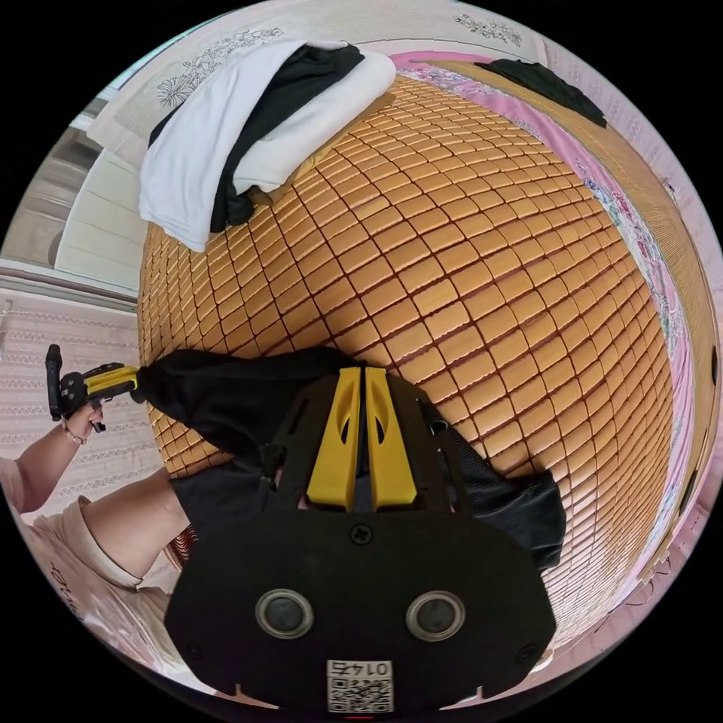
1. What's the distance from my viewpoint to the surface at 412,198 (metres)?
0.180 metres
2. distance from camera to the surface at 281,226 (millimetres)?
212 millimetres
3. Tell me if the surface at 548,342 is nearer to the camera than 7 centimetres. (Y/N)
N
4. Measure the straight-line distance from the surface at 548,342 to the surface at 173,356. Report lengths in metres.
0.440 metres
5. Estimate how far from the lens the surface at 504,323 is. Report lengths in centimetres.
16.0 centimetres
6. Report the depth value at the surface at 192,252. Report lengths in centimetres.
25.2 centimetres
